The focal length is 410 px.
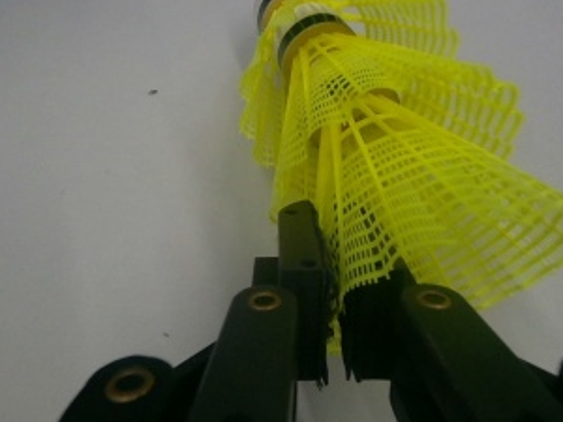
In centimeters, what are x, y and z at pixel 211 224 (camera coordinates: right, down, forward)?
(-2.1, 0.4, 12.1)

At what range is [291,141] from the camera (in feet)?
0.304

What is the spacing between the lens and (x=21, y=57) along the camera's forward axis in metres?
0.147

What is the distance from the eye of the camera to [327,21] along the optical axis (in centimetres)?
10.1

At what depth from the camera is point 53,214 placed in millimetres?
117

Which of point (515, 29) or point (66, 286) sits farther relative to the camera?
point (515, 29)

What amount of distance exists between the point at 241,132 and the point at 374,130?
6.4 centimetres

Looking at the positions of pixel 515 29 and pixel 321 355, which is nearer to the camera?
pixel 321 355

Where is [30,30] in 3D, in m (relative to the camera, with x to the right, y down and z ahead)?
(-0.095, -0.068, 0.155)

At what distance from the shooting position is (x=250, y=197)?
12.7cm

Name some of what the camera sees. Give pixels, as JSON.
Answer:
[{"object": "shuttlecock", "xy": [389, 160]}]

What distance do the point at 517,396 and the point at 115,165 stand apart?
0.388 feet

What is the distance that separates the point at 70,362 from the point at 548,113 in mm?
187

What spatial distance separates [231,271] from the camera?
0.114m

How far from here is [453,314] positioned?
64 millimetres

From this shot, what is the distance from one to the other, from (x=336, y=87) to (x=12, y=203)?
9.8 cm

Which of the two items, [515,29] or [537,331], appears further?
[515,29]

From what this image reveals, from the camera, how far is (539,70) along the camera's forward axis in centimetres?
17.5
